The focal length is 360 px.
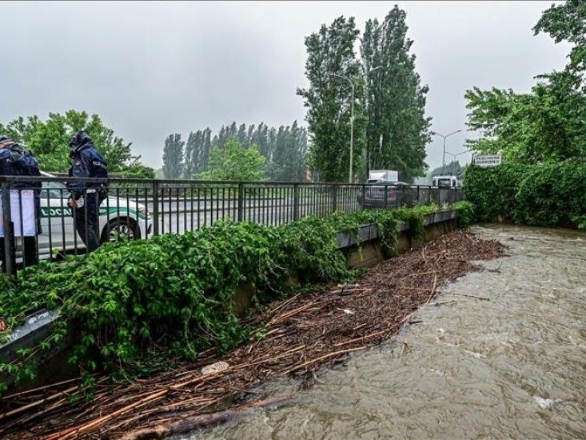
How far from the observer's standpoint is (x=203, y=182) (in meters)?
5.10

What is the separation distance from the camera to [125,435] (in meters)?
2.68

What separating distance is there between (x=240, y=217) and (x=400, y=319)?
2.86m

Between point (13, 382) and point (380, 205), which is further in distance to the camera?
point (380, 205)

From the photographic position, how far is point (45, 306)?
3.11 metres

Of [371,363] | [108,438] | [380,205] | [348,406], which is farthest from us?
[380,205]

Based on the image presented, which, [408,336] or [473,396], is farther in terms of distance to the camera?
[408,336]

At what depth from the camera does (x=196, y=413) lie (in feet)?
9.81

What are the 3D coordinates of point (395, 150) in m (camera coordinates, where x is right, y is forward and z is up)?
(10.10, 35.77, 6.90)

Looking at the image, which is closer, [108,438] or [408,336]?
[108,438]

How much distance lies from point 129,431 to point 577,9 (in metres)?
19.1

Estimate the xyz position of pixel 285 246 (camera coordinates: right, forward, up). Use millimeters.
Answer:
(-122, 5720, -420)

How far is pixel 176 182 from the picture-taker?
4868 mm

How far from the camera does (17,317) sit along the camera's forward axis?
9.59 ft

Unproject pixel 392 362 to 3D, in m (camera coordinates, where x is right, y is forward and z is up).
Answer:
(1.06, 3.89, -1.53)

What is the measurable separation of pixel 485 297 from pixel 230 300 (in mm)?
4393

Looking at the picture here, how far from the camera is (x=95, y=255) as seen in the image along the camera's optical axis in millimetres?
3636

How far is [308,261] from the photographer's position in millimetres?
6076

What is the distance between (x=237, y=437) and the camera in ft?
9.04

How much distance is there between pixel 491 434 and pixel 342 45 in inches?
1175

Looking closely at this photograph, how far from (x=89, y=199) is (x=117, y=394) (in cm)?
226

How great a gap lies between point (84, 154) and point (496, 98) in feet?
73.3

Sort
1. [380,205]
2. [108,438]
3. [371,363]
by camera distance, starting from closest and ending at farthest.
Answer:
[108,438], [371,363], [380,205]
